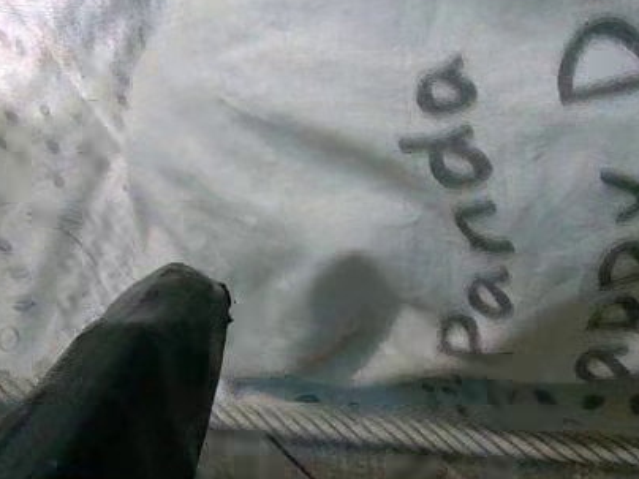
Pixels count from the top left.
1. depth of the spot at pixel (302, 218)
19.0 cm
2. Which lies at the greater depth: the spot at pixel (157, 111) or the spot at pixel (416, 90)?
the spot at pixel (157, 111)
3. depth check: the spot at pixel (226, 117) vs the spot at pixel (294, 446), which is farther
the spot at pixel (294, 446)
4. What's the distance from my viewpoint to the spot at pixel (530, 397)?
23.7 cm
